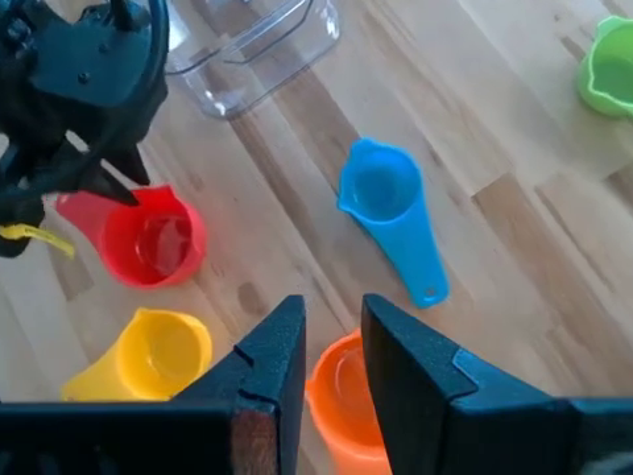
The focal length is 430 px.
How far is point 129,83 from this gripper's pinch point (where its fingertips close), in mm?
160

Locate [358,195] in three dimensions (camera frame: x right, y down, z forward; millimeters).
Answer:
(33, -33, 347)

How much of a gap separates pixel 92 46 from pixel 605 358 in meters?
0.40

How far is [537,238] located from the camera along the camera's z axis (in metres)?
0.34

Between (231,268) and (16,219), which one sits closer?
(16,219)

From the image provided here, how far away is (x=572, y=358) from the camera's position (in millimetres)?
332

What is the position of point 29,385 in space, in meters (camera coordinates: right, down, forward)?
(-0.263, 0.136, 0.376)

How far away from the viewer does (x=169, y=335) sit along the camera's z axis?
35.0 centimetres

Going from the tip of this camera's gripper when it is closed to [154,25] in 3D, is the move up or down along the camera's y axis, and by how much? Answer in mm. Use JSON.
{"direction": "up", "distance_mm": 124}

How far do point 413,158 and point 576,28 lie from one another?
17.1cm

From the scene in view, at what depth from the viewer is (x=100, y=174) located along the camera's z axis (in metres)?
0.27

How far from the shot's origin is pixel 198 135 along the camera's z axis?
387 millimetres

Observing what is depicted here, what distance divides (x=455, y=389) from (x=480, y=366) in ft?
0.03

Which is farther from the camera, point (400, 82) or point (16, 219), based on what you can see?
point (400, 82)

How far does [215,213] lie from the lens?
37.6 centimetres

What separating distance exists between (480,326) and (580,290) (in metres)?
0.08

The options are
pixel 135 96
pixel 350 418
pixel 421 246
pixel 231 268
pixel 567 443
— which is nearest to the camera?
pixel 567 443

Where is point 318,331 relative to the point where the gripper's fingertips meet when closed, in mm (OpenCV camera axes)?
(-4, 59, 245)

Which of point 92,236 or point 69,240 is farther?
point 69,240

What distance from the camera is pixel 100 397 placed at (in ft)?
1.08

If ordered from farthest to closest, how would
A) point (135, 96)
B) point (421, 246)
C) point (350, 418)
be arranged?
point (421, 246) > point (350, 418) > point (135, 96)

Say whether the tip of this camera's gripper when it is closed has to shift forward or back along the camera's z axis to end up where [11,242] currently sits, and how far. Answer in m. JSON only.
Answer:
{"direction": "forward", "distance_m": 0.103}

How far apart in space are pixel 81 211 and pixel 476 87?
0.34 metres

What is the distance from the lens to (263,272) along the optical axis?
365 mm

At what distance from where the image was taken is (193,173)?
15.07 inches

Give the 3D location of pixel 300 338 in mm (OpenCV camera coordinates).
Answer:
(-3, 19, 81)

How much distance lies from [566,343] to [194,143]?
350mm
